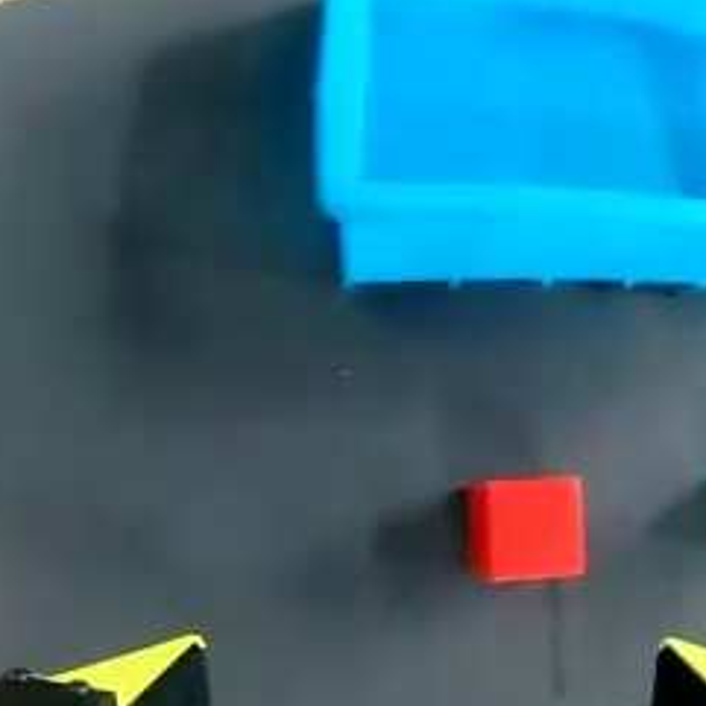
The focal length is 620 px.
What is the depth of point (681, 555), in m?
0.21
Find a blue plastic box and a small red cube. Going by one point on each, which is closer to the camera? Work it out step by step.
Blue plastic box: pixel (581, 86), depth ~ 23.8 cm
Small red cube: pixel (522, 519), depth ~ 18.1 cm
Depths: 18.1 < 23.8
Closer: small red cube
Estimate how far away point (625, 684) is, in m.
0.20
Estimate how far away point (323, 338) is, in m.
0.21
